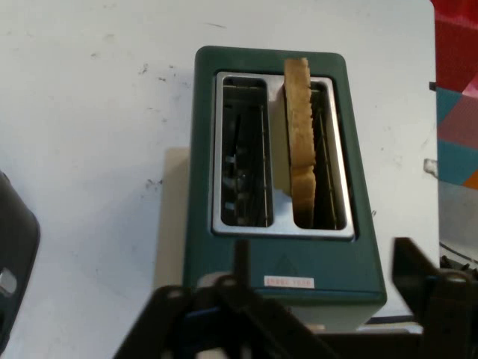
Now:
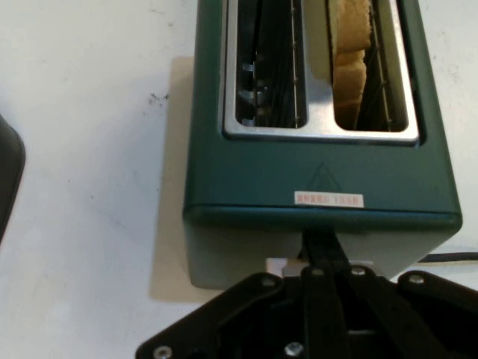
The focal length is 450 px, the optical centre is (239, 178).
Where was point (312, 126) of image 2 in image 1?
[277, 225]
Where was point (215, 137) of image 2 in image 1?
[205, 234]
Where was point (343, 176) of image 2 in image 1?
[300, 264]
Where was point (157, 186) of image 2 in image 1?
[153, 260]
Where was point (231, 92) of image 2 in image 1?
[217, 199]
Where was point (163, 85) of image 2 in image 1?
[158, 172]
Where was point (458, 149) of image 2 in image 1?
[402, 226]
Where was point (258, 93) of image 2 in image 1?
[238, 179]
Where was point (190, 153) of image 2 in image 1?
[187, 246]
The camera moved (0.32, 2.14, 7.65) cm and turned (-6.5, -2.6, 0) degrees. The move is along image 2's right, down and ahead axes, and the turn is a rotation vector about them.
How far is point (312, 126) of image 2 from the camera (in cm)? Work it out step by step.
Same point in image 1: (277, 225)
Lens distortion: small
Without the rotation = (277, 225) rotated by (6.5, 2.6, 0) degrees = (297, 174)
Shift in y = 174 - 126 = 48 px
Pixels from centre = 174 - 178 = -4 px
Depth = (focal length · move down - pixels from centre · move ahead) / shift = (450 · 2.14 - (-4) · 7.65) / 48 = (963 - (-30.6)) / 48 = 993.6 / 48 = 20.7 cm
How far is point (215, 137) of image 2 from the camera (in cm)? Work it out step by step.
Same point in image 1: (205, 234)
Lens distortion: small
Without the rotation = (205, 234) rotated by (6.5, 2.6, 0) degrees = (226, 183)
Shift in y = 183 - 137 = 46 px
Pixels from centre = 183 - 178 = 5 px
Depth = (focal length · move down - pixels from centre · move ahead) / shift = (450 · 2.14 - 5 · 7.65) / 46 = (963 - 38.25) / 46 = 924.75 / 46 = 20.1 cm
